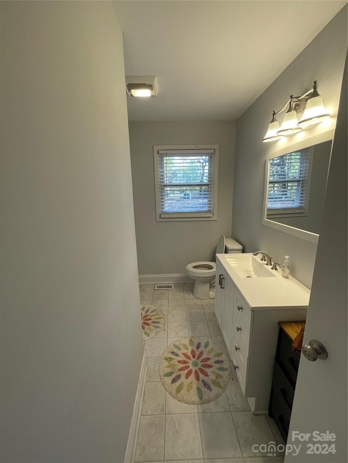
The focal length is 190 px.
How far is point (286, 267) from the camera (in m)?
1.498
